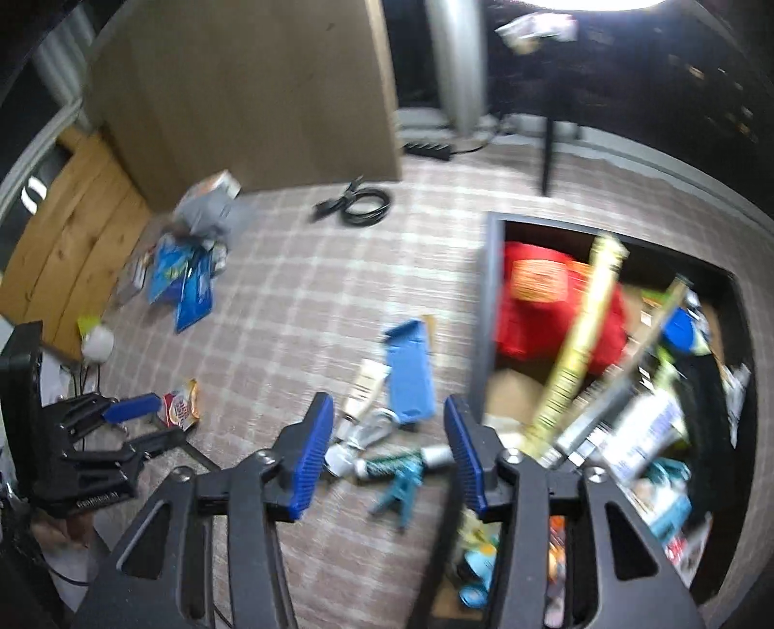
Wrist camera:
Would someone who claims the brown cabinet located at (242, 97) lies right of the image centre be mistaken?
Yes.

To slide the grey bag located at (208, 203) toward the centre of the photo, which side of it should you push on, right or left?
Left.

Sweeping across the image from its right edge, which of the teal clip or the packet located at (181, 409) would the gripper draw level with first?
The teal clip.

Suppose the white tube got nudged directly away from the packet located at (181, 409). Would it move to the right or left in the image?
Right.

